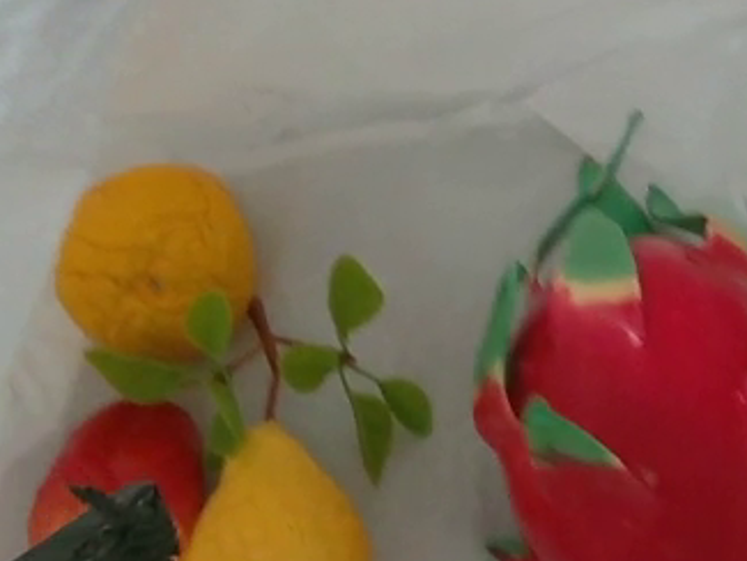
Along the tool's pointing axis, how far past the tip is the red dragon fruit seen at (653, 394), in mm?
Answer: 105
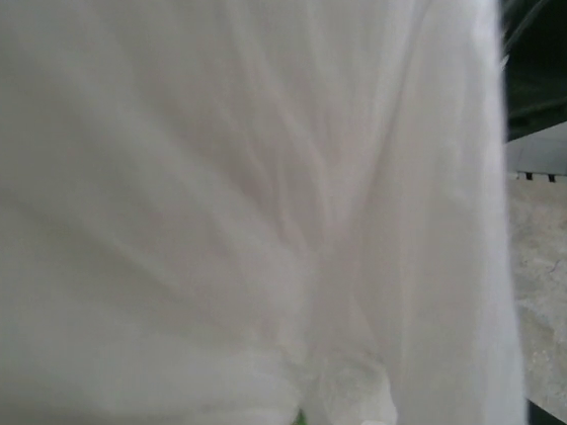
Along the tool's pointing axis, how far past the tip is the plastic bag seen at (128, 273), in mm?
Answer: 19
